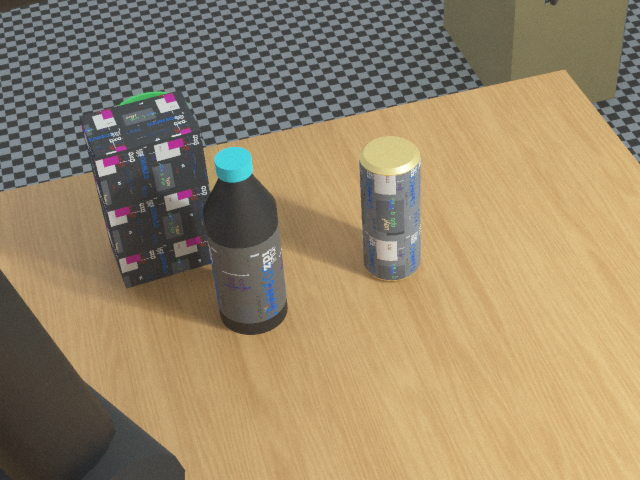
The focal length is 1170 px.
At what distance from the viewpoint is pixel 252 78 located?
265.3 cm

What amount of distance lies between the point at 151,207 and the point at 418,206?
0.238m

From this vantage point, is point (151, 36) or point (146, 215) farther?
point (151, 36)

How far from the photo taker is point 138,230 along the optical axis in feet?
3.474

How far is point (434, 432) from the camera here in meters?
0.953

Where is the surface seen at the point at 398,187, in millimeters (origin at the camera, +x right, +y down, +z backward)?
(67, -45, -1005)

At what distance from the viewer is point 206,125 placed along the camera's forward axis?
253.1 centimetres

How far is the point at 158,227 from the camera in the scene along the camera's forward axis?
1065 mm

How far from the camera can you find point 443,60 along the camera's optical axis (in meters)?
2.661

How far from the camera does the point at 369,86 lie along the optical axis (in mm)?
2603

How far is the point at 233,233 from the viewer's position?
3.161 ft

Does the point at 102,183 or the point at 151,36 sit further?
the point at 151,36

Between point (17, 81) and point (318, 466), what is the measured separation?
197.4 centimetres

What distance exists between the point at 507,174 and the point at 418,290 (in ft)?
0.621

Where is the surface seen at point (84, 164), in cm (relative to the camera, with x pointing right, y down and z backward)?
(-49.3, -15.8, -245.6)

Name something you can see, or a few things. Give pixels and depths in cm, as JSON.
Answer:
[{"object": "box", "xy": [150, 185], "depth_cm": 103.2}, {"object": "bottle", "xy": [245, 247], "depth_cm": 97.4}]

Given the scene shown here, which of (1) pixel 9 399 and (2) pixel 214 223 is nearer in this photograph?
(1) pixel 9 399

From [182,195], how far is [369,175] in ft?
0.568
